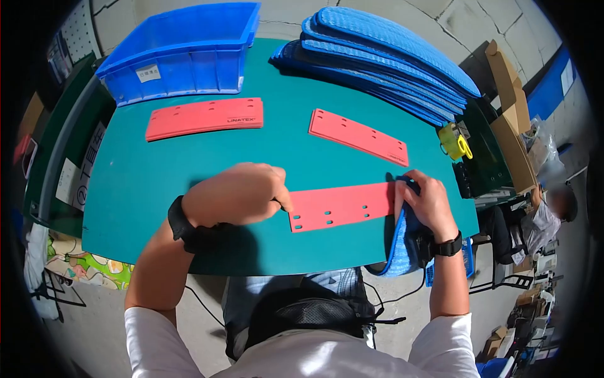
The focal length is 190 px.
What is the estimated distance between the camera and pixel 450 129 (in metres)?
0.440

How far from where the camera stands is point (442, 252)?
238 millimetres

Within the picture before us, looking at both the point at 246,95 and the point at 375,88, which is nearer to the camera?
the point at 246,95

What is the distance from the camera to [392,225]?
32.5 centimetres

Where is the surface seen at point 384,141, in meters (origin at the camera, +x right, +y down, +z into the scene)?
(0.165, -0.104, 0.380)

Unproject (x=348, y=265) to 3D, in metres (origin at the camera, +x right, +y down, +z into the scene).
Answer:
(0.069, 0.123, 0.299)

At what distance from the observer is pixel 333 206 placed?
0.311m

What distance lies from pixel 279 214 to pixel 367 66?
0.356m

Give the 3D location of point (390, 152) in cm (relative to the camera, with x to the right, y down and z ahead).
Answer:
(17.4, -8.0, 37.2)

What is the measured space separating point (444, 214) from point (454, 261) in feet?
0.264

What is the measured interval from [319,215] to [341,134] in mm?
161

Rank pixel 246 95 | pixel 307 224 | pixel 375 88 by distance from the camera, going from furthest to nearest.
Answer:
pixel 375 88 > pixel 246 95 > pixel 307 224

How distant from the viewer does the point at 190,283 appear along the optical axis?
0.802 m

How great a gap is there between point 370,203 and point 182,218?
0.290 metres

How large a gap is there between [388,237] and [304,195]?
16.8cm

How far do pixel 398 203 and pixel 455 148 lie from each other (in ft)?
1.076

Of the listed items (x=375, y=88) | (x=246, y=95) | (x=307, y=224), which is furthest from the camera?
(x=375, y=88)

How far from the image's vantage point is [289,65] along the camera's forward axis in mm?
353

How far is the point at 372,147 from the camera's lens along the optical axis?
1.189 feet

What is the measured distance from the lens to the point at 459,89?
357 mm

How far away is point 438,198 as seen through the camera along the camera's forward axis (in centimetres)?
24.9
